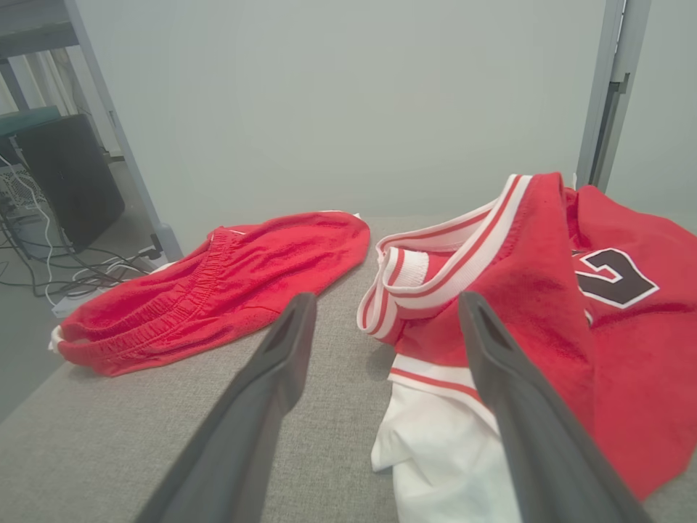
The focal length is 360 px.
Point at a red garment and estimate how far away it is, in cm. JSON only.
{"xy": [188, 307], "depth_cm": 28.9}
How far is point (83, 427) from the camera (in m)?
0.23
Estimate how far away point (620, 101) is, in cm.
65.2
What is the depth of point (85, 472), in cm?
20.0
